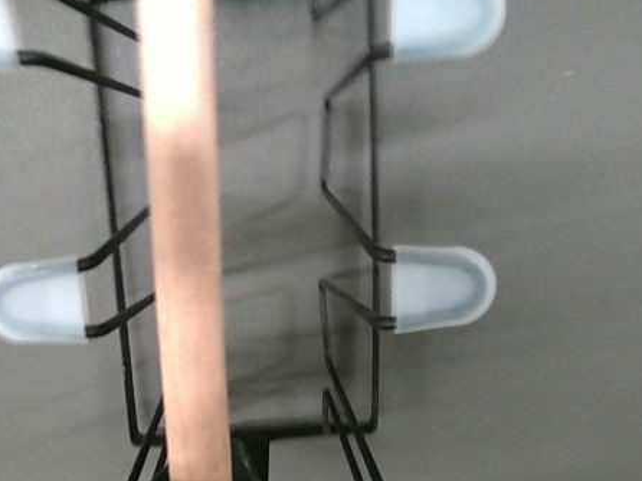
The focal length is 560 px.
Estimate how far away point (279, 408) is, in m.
0.31
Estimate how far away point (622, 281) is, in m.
0.28
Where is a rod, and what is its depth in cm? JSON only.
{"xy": [183, 219], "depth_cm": 10.5}
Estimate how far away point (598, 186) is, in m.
0.27
